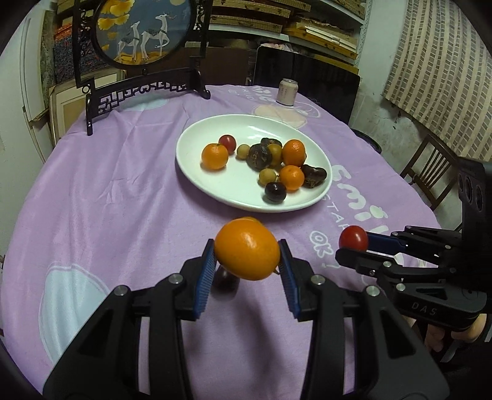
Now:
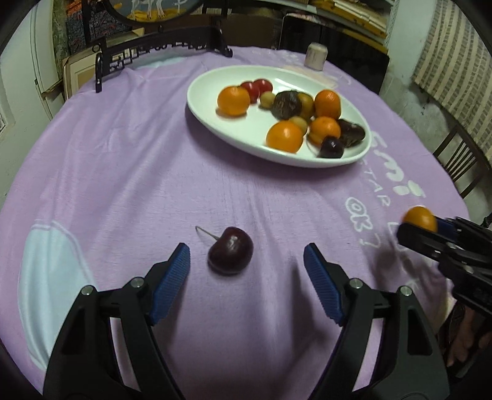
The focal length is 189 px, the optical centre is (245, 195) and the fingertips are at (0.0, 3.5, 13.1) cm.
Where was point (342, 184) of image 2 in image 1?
[307, 220]
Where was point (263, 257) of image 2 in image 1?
[247, 283]
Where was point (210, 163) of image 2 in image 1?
[200, 214]
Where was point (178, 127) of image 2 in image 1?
[171, 183]
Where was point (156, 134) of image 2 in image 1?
[153, 189]
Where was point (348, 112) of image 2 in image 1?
[313, 155]
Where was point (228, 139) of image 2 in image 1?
[212, 195]
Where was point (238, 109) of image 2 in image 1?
[219, 164]
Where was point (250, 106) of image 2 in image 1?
[229, 158]
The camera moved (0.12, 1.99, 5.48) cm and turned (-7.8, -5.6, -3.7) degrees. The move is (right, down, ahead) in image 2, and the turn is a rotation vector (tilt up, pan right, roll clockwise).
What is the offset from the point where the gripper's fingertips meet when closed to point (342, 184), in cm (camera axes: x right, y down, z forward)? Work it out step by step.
Match in image 1: (307, 220)
Lens distortion: too large to triangulate
Estimated depth ≈ 18.9 cm
Right of the camera ≈ 10.6 cm
Down from the camera ≈ -1.3 cm
Offset = (right, down, depth) − fingertips = (10.6, -1.3, 18.9) − (0.0, 3.5, 13.1) = (10.6, -4.8, 5.8) cm
Between the fingers? no
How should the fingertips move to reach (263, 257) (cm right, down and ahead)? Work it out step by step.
Match in image 1: (247, 283)
Lens distortion: small
Without the rotation = (247, 283) rotated by (7.8, 5.6, 3.7) degrees = (260, 254)
Disparity in x = 260 − 263 = -3 px, too small to triangulate
Estimated depth ≈ 13.3 cm
Right of the camera = (x − centre x) × depth ÷ focal length = (263 − 245) × 13.3 ÷ 189 = 1.3 cm
Down from the camera = (y − centre y) × depth ÷ focal length = (257 − 195) × 13.3 ÷ 189 = 4.4 cm
Offset = (right, down, depth) − fingertips = (1.3, 4.4, 13.3) − (0.0, 3.5, 13.1) = (1.3, 0.9, 0.2) cm
Between the fingers? maybe
